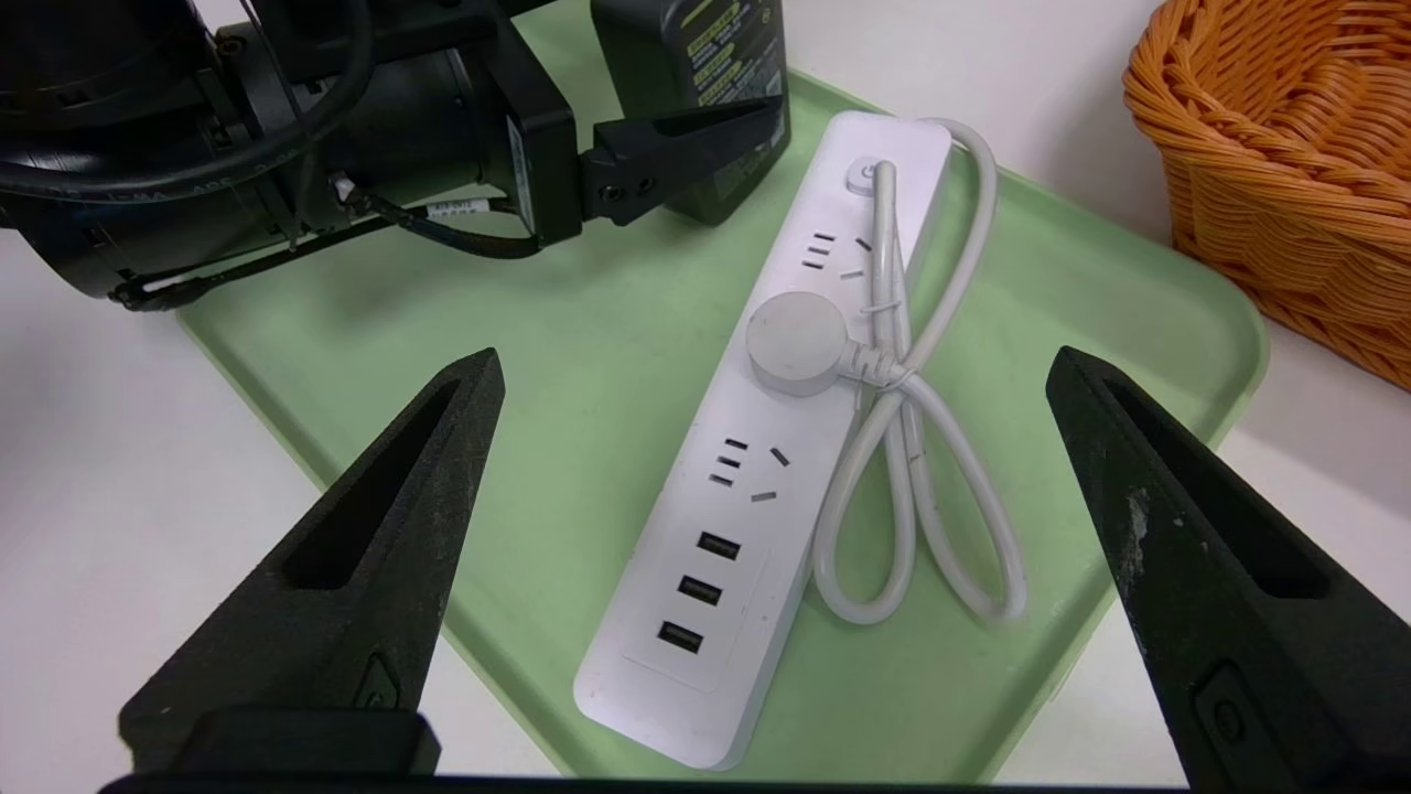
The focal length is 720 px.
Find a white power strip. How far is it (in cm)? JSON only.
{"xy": [688, 643], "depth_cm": 20.2}
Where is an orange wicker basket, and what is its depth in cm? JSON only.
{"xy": [1266, 81], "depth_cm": 26.8}
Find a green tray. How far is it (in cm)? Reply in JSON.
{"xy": [908, 696], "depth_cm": 21.4}
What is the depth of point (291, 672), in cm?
6.3
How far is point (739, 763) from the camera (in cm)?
21.2
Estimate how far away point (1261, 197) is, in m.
0.185
